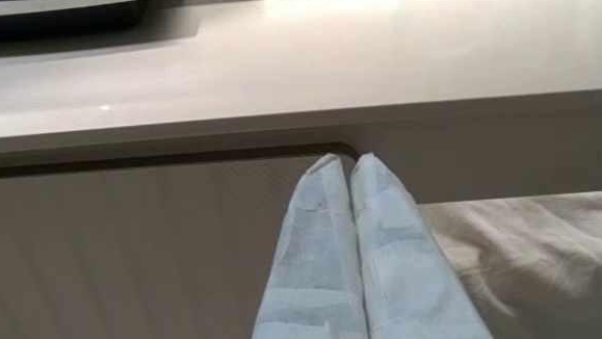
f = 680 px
### What's the 3D distance the spot at (284,79) to the spot at (119,127)? I need it in cm. Round it.
14

### I'm trying to figure out if the spot at (207,26) or the spot at (119,127) is closer to the camera. Which?
spot at (119,127)

### So how far away from us is the spot at (284,79) in this picture? I need it in cm. Round it.
55

### Please estimate how far the spot at (174,274) lies from the spot at (208,230). I need it in cm. Round it.
6

